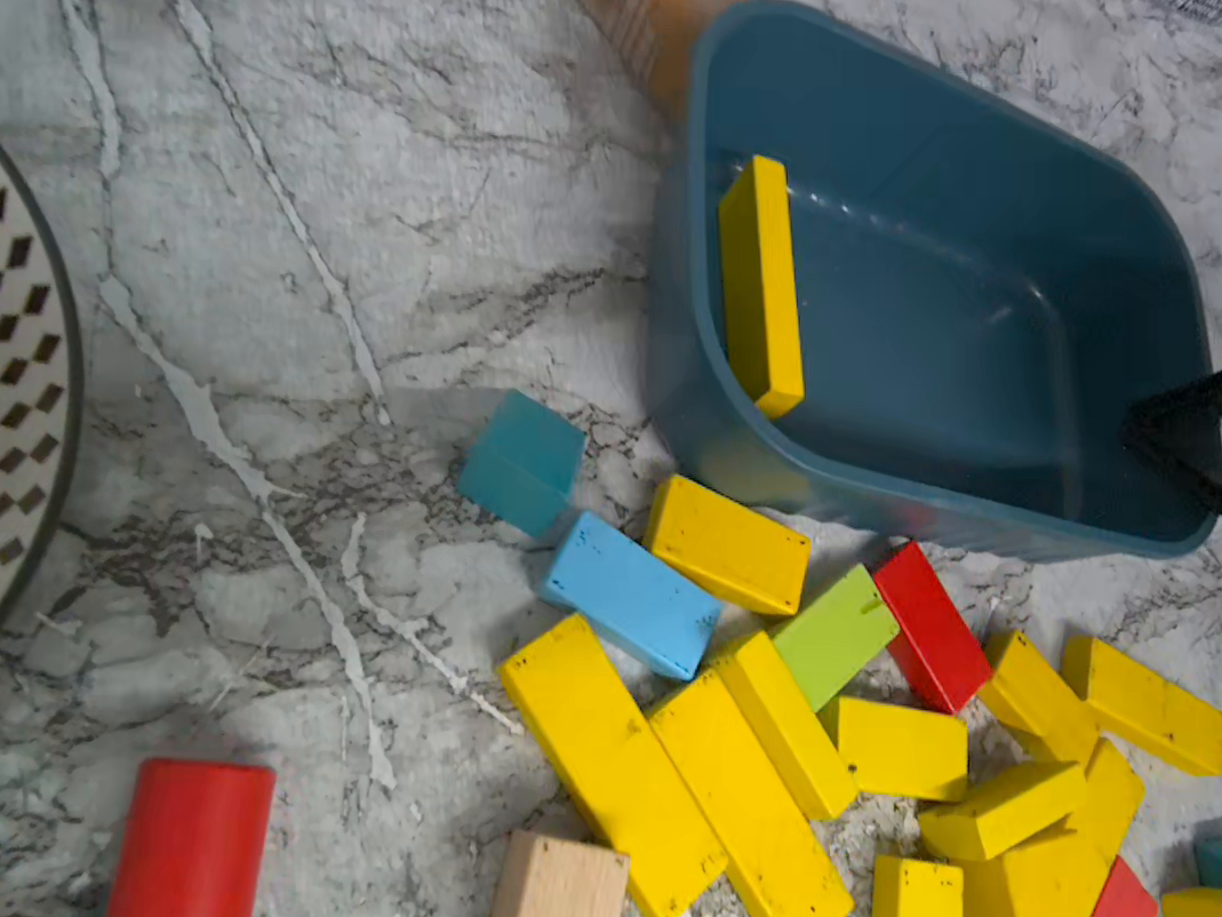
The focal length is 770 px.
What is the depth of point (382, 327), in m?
0.241
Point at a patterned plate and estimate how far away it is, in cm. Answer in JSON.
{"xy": [26, 345], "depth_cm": 17.6}
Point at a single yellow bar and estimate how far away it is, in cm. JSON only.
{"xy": [764, 282], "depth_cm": 26.5}
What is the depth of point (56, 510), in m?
0.163
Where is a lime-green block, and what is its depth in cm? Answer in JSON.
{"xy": [832, 637], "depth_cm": 27.1}
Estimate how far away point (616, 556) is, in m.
0.238
